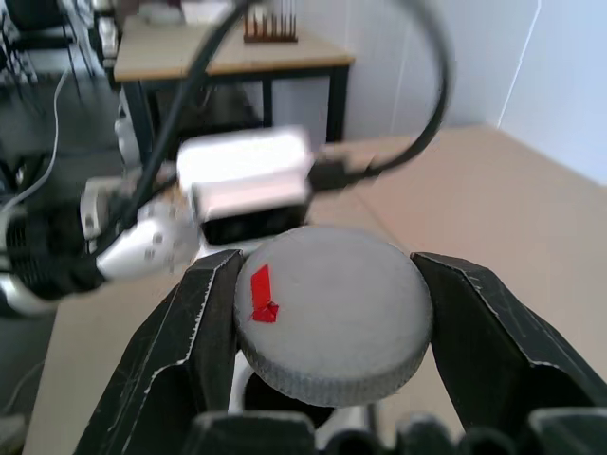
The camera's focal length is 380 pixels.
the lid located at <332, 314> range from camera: 0.083m
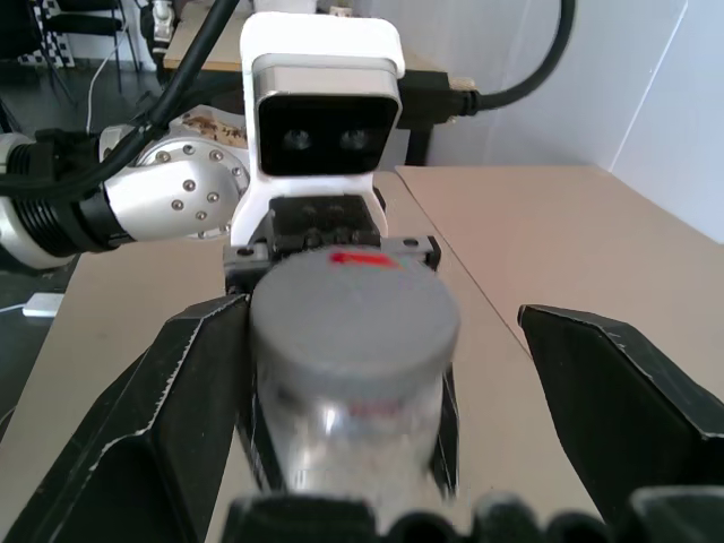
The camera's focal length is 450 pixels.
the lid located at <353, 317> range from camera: 0.097m
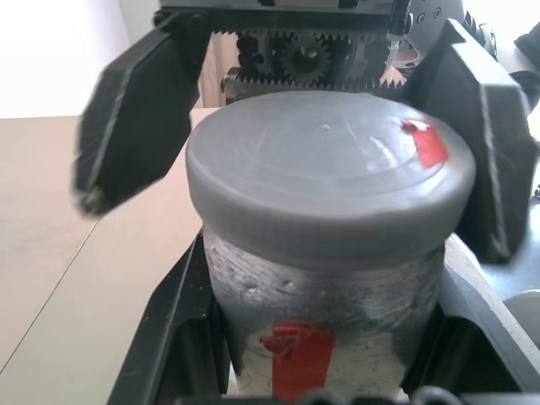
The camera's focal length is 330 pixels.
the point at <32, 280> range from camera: 0.301m
